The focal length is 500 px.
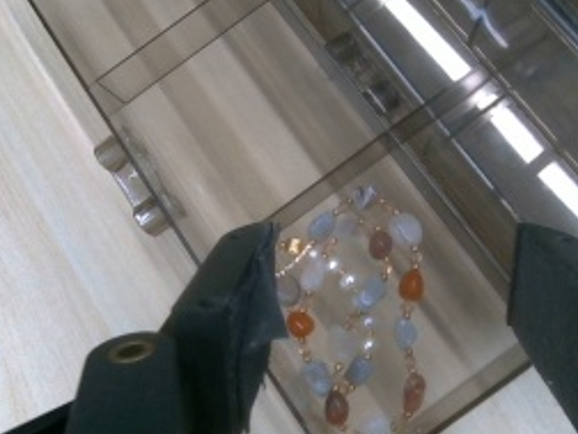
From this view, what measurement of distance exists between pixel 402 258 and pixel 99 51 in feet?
0.524

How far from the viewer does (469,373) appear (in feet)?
0.570

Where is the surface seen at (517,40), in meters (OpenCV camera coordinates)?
(0.051, -0.040, 0.107)

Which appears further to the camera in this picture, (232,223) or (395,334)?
(232,223)

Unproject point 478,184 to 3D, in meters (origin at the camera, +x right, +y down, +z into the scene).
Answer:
(0.075, -0.013, 0.190)

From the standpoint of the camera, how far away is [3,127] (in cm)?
21.9

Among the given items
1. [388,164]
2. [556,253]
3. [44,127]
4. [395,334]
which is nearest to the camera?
[556,253]

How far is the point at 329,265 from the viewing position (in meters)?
0.153

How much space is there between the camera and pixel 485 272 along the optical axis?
0.596 feet

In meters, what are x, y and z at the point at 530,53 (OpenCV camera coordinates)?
(0.054, -0.036, 0.106)

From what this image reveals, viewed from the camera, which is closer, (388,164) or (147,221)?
(147,221)

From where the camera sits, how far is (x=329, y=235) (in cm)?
15.5

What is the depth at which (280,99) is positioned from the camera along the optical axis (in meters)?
0.209

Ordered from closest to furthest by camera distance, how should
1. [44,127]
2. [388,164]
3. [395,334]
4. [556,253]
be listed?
1. [556,253]
2. [395,334]
3. [388,164]
4. [44,127]

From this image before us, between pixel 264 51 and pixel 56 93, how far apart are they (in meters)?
0.088

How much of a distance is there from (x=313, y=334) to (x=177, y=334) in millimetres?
85

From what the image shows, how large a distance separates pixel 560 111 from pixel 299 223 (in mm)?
82

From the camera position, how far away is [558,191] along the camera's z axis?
0.610 ft

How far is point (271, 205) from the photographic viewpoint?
0.648ft

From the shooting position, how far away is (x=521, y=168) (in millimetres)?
190

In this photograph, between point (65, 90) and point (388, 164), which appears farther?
point (65, 90)

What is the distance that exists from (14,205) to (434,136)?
0.169m

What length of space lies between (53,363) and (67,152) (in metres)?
0.082
